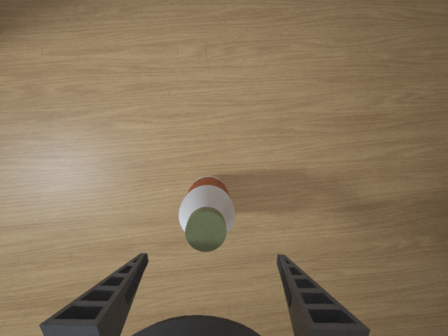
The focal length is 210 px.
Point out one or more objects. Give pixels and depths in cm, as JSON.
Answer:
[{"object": "bottle", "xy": [206, 218], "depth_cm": 15.0}]

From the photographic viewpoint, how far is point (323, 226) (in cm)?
29.2

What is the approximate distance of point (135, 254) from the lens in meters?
0.280

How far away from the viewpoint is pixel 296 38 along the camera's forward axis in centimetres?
26.9

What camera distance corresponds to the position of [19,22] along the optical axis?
248 mm

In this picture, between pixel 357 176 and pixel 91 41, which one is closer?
pixel 91 41

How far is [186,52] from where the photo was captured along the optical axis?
0.262 meters

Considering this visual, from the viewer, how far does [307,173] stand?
0.933ft

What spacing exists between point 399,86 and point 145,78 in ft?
1.100

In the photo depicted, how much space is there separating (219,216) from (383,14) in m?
0.338

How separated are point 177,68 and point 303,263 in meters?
0.311

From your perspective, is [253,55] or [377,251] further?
[377,251]

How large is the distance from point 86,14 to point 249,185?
29.0 cm

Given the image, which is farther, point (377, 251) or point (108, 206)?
point (377, 251)

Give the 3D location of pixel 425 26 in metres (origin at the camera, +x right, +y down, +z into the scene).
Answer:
(0.267, -0.188, 0.277)

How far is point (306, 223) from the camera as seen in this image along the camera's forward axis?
29.0cm

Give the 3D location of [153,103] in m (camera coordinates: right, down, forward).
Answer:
(-0.089, -0.081, 0.265)

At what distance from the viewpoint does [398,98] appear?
0.283 meters
